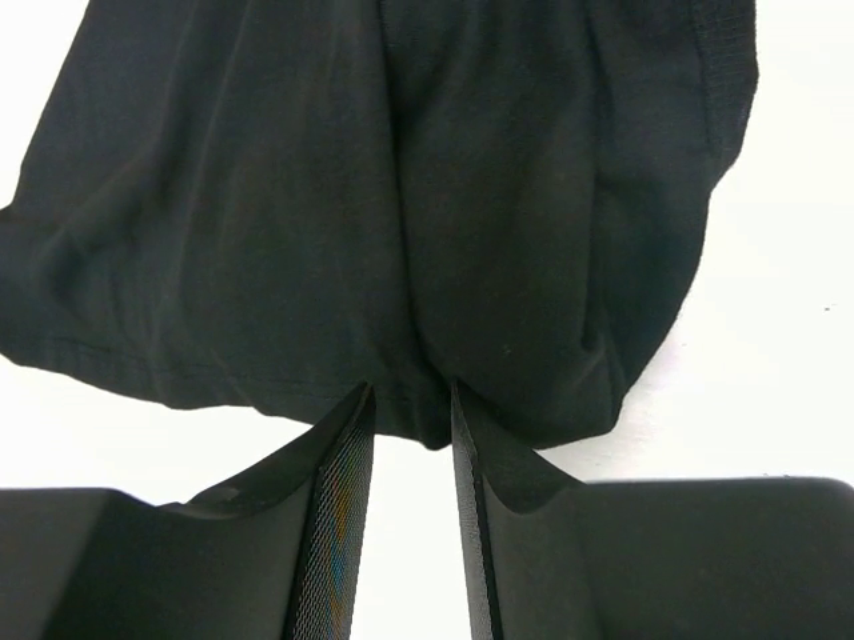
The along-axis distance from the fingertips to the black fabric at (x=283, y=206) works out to 0.054 m.
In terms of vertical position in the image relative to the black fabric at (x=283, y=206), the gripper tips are further down.
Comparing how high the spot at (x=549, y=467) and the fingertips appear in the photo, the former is lower.
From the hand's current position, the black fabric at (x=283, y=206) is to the left.
